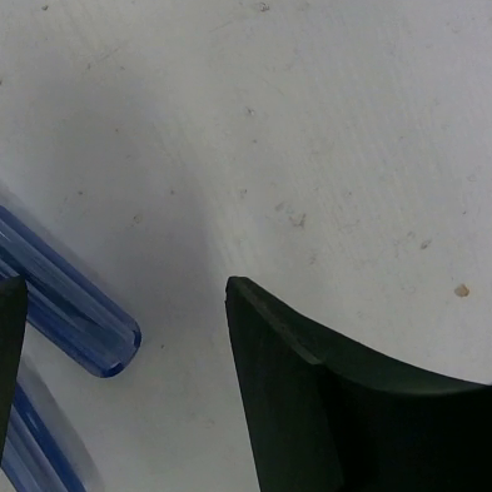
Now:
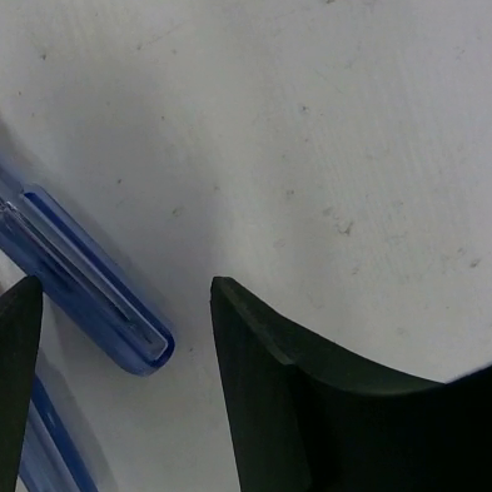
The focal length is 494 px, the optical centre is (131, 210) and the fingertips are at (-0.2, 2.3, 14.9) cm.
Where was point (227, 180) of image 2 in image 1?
[182, 185]
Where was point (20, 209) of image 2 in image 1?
out of view
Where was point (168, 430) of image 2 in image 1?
[148, 424]
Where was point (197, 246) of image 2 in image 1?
[159, 248]
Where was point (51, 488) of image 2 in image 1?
[38, 489]
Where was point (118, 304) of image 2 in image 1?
[84, 310]
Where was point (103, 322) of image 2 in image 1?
[69, 327]
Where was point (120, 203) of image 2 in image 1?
[83, 214]
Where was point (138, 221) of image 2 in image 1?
[99, 230]
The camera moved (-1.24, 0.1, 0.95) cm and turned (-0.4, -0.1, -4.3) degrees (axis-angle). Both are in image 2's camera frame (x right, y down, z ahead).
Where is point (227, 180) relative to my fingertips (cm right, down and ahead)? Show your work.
In image 1: (182, 185)
Lens distortion: small
Without the rotation = (182, 185) rotated by (0.4, 0.1, 4.3) degrees = (185, 185)
Disparity in x = 185 - 227 = -42 px
Pixels from centre = 185 - 131 = 54 px
Depth = (focal length · move right - pixels from centre · move ahead) / disparity = (494 · (-1.24) - 54 · 0.95) / (-42) = (-612.56 - 51.3) / (-42) = -663.86 / (-42) = 15.8 cm
Right of the camera = (x - centre x) · depth / focal length = (227 - 131) · 15.8 / 494 = 3.1 cm
Down from the camera = (y - centre y) · depth / focal length = (180 - 210) · 15.8 / 494 = -1.0 cm
Offset = (right, down, depth) - fingertips = (3.1, -1.0, 15.8) - (-0.2, 2.3, 14.9) = (3.3, -3.3, 0.9) cm
Between the fingers? no
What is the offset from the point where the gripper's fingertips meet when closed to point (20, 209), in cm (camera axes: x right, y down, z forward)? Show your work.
In image 1: out of view, so can't triangulate
Estimated depth ≈ 13.9 cm
Right of the camera = (x - centre x) · depth / focal length = (20 - 131) · 13.9 / 494 = -3.1 cm
Down from the camera = (y - centre y) · depth / focal length = (209 - 210) · 13.9 / 494 = 0.0 cm
Offset = (right, down, depth) - fingertips = (-3.1, 0.0, 13.9) - (-0.2, 2.3, 14.9) = (-2.9, -2.3, -1.0) cm
Between the fingers? no
